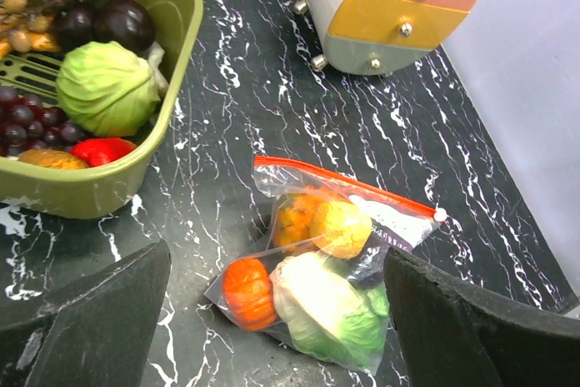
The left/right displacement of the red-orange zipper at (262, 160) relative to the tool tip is 1.8 centimeters left.
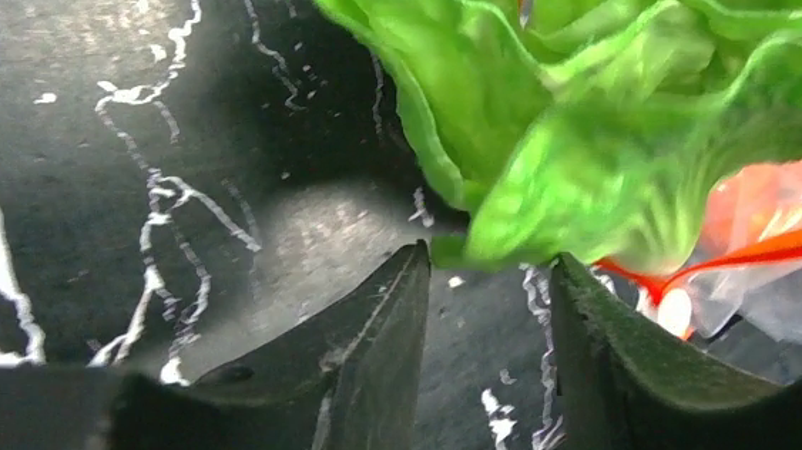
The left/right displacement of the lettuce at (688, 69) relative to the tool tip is 3.9 centimeters right.
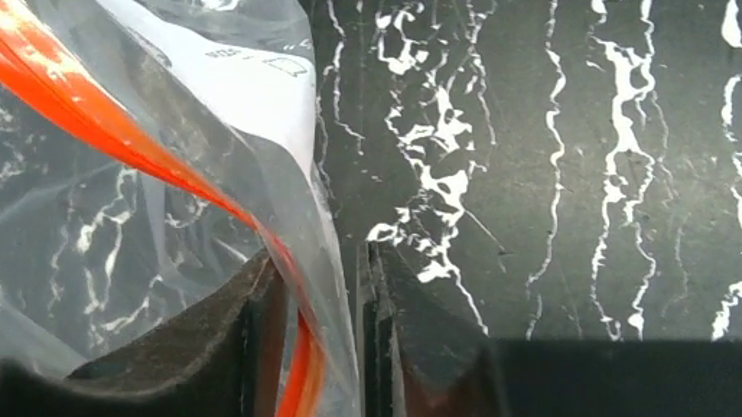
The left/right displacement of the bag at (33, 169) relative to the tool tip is 22.1 centimeters left.
